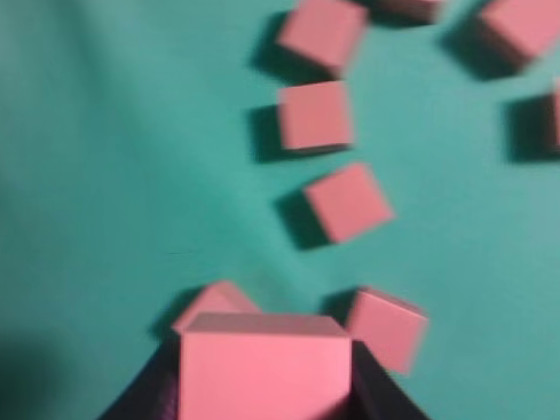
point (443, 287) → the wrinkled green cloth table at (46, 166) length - 24cm
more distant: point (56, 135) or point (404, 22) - point (56, 135)
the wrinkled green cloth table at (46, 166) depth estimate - 34cm
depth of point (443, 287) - 28cm
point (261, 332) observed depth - 10cm
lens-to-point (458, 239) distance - 28cm
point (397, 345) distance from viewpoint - 26cm
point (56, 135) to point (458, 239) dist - 24cm
